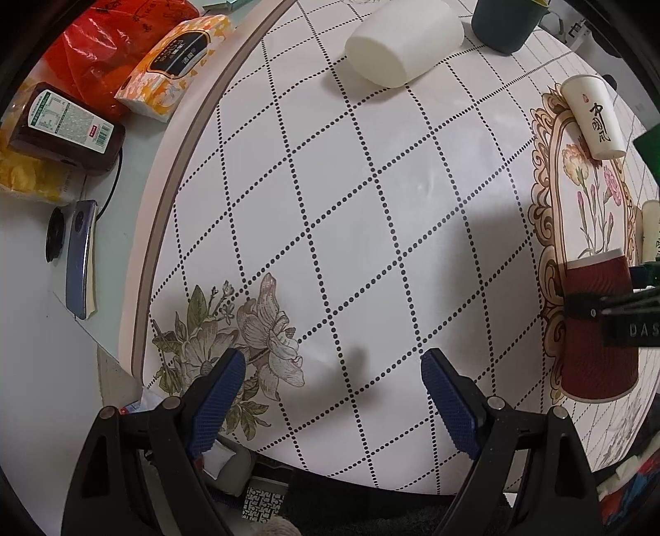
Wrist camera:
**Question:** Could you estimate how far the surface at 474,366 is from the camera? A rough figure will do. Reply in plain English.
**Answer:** That's 168 mm.

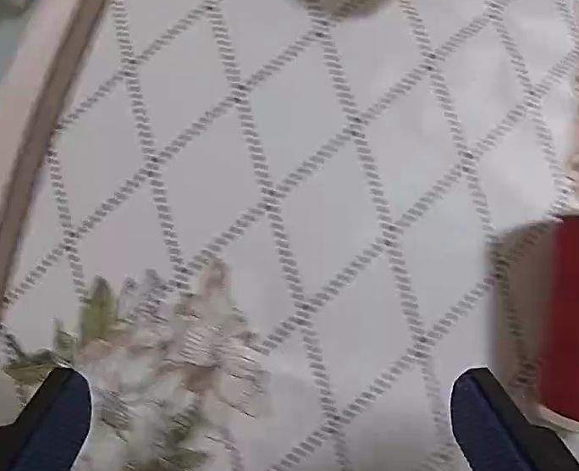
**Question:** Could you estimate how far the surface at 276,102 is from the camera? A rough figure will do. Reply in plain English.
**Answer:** That's 293 mm.

